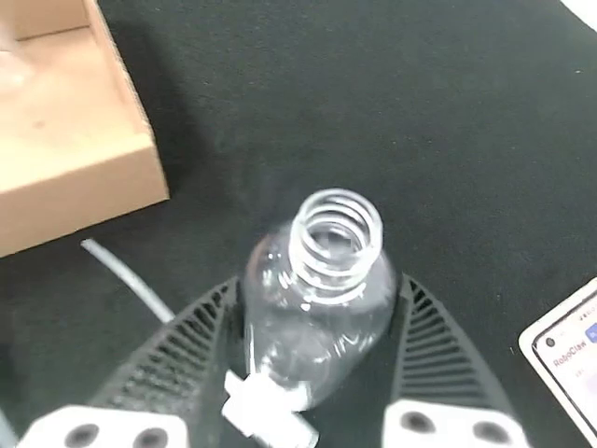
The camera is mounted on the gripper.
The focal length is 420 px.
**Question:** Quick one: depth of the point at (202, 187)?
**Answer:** about 0.228 meters

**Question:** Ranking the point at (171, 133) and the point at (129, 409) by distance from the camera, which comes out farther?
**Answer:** the point at (171, 133)

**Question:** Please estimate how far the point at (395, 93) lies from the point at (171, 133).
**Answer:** about 0.138 meters

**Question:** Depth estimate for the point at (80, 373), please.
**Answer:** about 0.191 meters

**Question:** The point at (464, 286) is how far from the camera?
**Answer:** about 0.224 meters

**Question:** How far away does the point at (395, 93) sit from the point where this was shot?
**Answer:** about 0.266 meters

